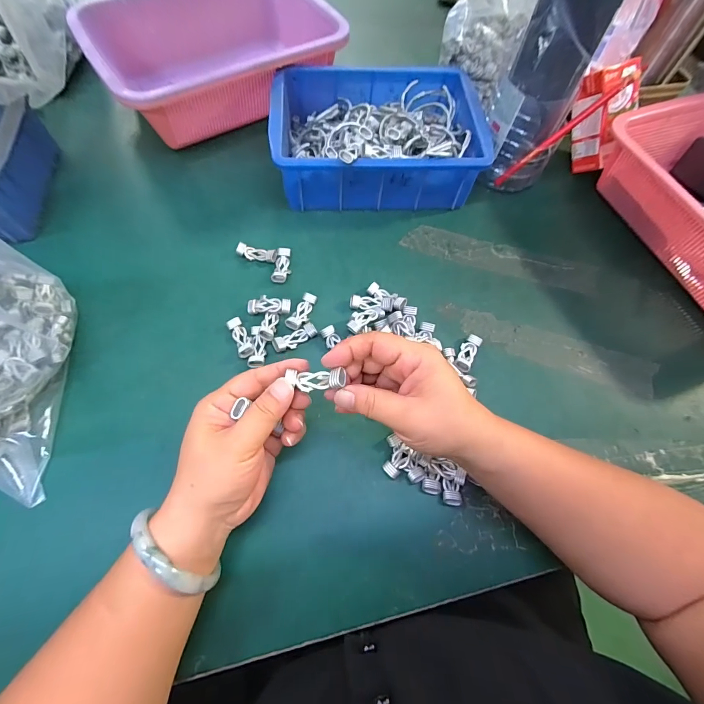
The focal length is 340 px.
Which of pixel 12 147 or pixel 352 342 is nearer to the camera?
pixel 352 342

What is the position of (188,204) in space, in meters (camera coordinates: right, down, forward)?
(-0.201, -0.182, 0.420)

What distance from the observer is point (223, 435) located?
217 millimetres

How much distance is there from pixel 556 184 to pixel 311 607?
0.558 meters

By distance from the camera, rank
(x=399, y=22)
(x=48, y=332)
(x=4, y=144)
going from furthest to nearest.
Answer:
(x=399, y=22) → (x=4, y=144) → (x=48, y=332)

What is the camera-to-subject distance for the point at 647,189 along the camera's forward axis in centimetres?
38.2

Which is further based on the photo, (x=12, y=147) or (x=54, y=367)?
(x=12, y=147)

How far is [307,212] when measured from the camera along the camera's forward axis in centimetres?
42.0

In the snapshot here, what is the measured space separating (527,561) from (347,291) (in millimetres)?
298

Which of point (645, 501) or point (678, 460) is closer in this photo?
point (645, 501)

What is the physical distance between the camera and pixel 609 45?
425 millimetres

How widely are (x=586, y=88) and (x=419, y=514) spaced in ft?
1.715

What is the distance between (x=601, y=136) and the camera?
0.420m

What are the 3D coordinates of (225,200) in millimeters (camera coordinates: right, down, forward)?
(-158, -188, 424)

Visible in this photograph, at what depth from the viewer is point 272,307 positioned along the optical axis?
34.9 centimetres

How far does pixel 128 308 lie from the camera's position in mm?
355

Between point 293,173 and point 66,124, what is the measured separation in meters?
0.359

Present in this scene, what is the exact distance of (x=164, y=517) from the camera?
21.0cm

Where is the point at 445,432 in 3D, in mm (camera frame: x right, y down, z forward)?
(60, 52, 222)

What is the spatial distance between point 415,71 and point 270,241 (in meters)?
0.283

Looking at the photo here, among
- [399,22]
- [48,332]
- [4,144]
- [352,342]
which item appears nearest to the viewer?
[352,342]

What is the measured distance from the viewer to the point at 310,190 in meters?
0.393

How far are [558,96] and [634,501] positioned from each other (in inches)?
16.27
